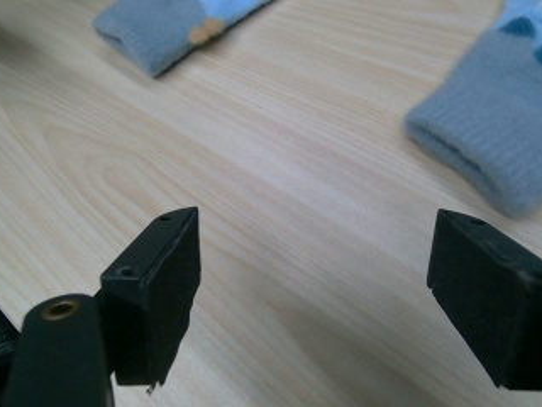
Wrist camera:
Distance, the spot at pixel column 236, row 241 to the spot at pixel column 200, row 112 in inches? 2.9 in
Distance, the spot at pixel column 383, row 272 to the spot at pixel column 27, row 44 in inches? 10.2 in
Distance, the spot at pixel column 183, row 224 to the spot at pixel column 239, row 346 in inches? 2.4 in
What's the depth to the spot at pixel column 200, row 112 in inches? 7.2 in
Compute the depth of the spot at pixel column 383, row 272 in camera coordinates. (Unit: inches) 5.1 in
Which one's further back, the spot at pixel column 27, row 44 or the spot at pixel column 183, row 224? The spot at pixel column 27, row 44
